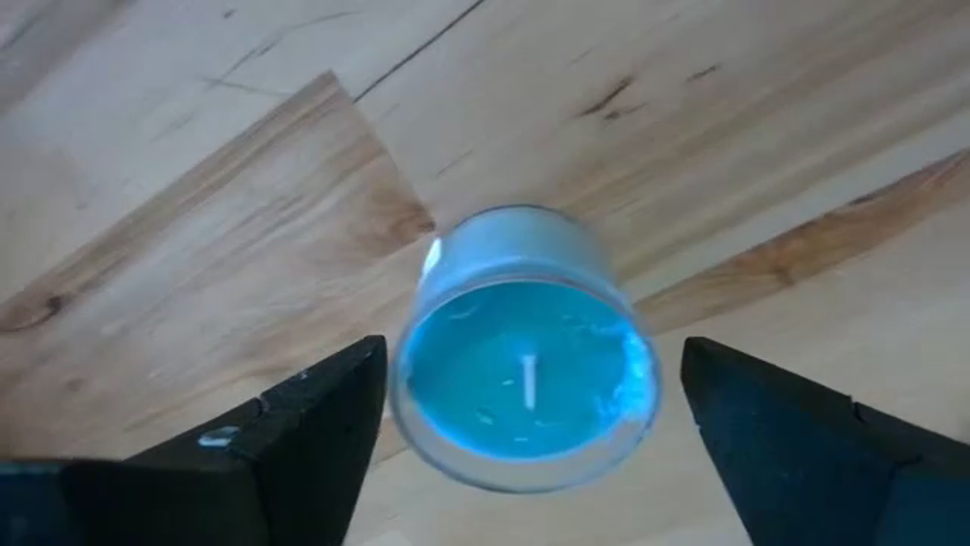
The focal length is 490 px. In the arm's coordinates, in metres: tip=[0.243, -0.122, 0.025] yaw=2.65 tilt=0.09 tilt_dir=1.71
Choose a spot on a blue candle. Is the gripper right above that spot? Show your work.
Blue candle: at (526, 354)
Where the gripper would land: (533, 362)
Error right in the image: about -0.003 m
Error up in the image: about 0.008 m
Image right, in the arm's axes = (cos(yaw), sin(yaw)) = (cos(2.65), sin(2.65)) = (-0.882, 0.472)
Image up, in the arm's axes = (-sin(yaw), cos(yaw)) = (-0.472, -0.882)
Move = error right * image right + error up * image up = -0.003 * (-0.882, 0.472) + 0.008 * (-0.472, -0.882) = (-0.001, -0.008) m
Target = tip + move = (0.243, -0.122) + (-0.001, -0.008) = (0.242, -0.130) m
Distance to move = sqrt((-0.001)^2 + (-0.008)^2) = 0.008 m
Lined up (within 0.02 m)? 0.008 < 0.02, so yes
